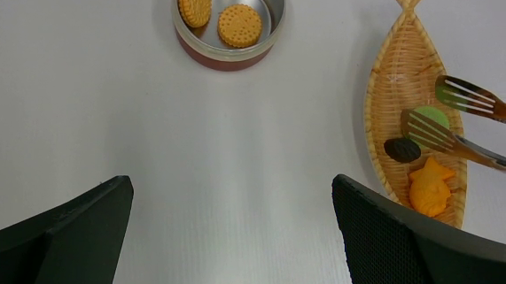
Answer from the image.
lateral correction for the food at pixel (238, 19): 1 cm right
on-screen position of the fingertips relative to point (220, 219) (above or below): above
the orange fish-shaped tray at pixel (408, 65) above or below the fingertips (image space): above
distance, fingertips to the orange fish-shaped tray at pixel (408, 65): 32 cm
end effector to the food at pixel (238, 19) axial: 26 cm
